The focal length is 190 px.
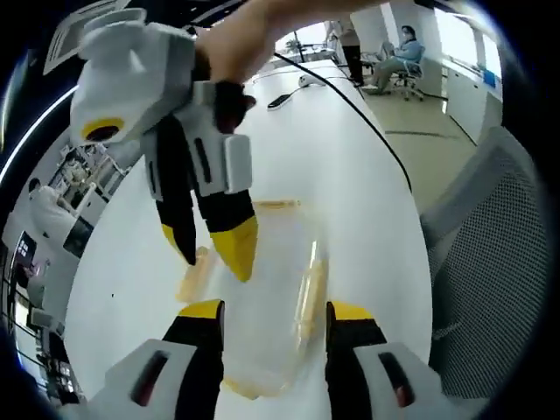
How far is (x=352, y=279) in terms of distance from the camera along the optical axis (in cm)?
18.8

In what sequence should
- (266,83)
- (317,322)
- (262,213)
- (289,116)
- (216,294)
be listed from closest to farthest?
(317,322), (216,294), (262,213), (289,116), (266,83)

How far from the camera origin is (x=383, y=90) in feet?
6.885

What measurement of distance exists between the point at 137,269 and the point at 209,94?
39.5 cm

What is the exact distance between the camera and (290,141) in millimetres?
387

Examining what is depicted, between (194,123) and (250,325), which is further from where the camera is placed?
(250,325)

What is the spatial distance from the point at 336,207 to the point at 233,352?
233 millimetres

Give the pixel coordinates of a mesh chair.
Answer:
(494, 254)

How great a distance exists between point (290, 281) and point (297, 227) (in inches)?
2.99

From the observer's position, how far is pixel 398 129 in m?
1.528

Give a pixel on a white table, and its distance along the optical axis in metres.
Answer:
(350, 157), 0.302 metres

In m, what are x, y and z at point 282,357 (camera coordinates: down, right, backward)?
(0.152, 0.005, -0.157)

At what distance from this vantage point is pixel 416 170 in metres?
1.172

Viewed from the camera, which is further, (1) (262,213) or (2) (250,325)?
(1) (262,213)

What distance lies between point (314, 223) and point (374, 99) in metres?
2.876

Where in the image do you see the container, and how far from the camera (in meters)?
[270,297], 0.204 meters

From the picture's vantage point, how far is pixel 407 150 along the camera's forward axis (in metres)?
1.322

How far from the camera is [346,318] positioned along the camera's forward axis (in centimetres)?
7.9

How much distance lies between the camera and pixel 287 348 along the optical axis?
162mm

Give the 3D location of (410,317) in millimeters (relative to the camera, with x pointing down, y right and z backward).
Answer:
(108, 143, -138)
